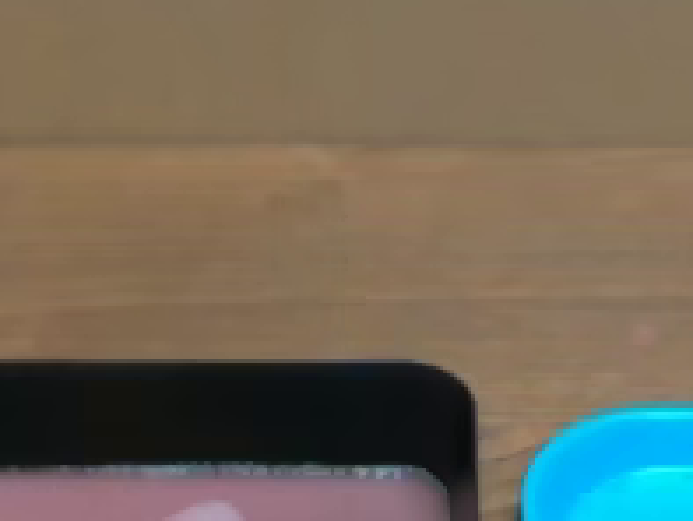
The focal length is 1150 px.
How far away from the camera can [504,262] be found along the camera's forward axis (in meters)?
0.50

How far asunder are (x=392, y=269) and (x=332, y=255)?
29mm

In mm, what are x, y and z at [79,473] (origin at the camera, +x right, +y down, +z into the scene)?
(-84, 69, 379)

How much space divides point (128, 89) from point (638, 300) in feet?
1.00

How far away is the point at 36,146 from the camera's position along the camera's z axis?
637mm

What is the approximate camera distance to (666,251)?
0.50 metres

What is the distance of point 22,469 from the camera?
382mm

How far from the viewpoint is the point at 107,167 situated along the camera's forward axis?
23.96 inches

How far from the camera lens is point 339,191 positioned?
56.9cm

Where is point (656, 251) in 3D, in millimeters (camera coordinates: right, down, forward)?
(140, -4, 504)

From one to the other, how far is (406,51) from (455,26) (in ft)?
0.10

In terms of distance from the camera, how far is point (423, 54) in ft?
1.97

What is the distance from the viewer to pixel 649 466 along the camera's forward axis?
36.6 cm

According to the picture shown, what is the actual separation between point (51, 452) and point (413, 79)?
1.003 ft

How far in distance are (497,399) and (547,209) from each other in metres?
0.16

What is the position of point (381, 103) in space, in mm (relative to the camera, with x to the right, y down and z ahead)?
(21, -84, 616)

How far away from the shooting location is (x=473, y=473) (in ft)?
1.10
